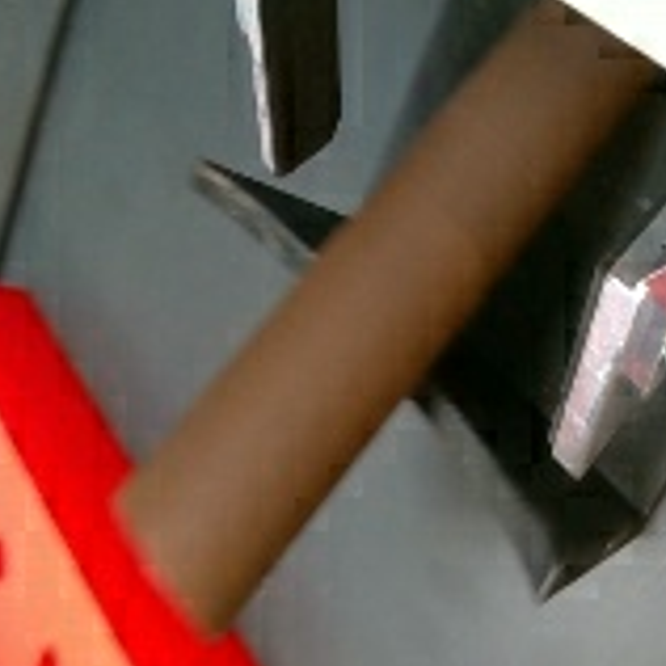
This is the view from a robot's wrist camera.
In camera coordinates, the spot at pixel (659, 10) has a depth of 7.1 centimetres.
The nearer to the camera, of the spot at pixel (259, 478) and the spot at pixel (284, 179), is the spot at pixel (259, 478).
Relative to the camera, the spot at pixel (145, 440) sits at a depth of 30.8 centimetres.
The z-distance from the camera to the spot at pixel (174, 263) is 30.1 centimetres.
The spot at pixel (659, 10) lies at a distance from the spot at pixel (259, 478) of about 8.9 centimetres.
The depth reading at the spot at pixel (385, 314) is 13.6 centimetres.
